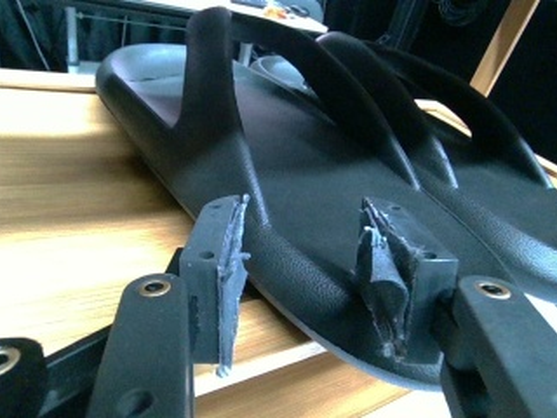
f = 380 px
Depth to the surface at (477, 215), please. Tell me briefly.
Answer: Around 16.6 centimetres.
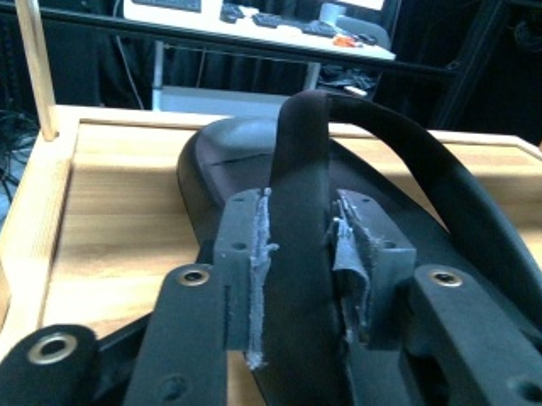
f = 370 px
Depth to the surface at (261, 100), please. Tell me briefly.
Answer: Around 183.5 centimetres.
